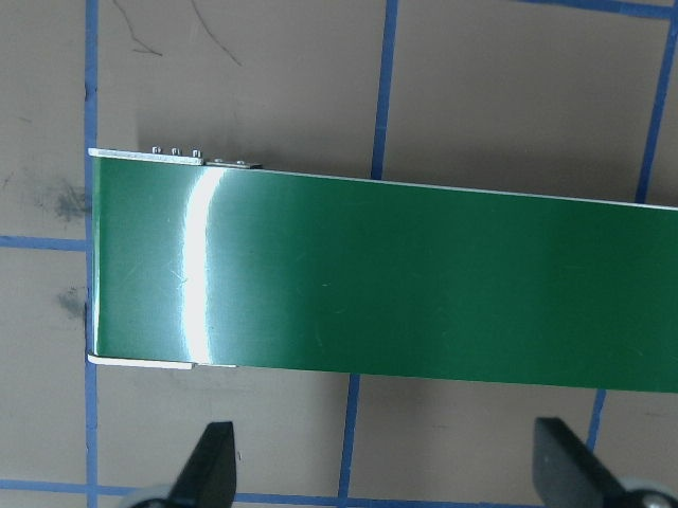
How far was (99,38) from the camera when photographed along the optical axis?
398mm

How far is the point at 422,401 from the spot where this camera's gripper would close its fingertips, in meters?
0.325

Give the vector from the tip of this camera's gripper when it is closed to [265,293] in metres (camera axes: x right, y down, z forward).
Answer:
(-0.071, -0.028, 0.211)

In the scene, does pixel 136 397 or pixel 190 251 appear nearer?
pixel 190 251

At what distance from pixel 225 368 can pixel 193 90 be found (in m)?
0.247

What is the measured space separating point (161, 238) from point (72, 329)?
157 millimetres

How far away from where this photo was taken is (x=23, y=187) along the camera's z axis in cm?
41.6

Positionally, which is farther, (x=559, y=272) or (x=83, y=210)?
(x=83, y=210)

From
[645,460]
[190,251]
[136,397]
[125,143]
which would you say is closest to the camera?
[190,251]

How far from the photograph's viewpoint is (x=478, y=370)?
38.9 centimetres

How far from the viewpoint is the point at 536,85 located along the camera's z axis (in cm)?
42.1

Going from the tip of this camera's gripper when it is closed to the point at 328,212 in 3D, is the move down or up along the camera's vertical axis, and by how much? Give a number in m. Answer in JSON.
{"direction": "up", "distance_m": 0.089}

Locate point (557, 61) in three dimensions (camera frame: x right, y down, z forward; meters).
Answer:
(0.183, -0.164, 0.419)

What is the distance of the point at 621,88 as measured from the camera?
425 millimetres

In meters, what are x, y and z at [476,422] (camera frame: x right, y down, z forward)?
(0.128, 0.165, 0.475)

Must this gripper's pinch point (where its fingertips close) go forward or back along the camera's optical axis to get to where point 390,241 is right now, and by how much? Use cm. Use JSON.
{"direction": "forward", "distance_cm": 21.0}

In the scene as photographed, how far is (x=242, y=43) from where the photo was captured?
40.4 cm

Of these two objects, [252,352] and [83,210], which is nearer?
[252,352]

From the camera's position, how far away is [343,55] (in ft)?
1.343

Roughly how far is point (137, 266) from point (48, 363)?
0.553 feet

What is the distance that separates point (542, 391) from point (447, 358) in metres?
0.149

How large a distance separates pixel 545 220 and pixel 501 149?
0.087 metres

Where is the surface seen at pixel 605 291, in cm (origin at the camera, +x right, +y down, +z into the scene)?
(20.7, 3.1, 38.8)

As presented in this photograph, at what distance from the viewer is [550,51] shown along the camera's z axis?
0.417 metres

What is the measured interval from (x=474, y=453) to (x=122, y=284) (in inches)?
14.17

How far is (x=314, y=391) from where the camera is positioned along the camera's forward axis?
461 mm

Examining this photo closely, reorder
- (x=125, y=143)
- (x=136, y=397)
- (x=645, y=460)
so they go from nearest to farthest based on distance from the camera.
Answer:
(x=125, y=143), (x=136, y=397), (x=645, y=460)
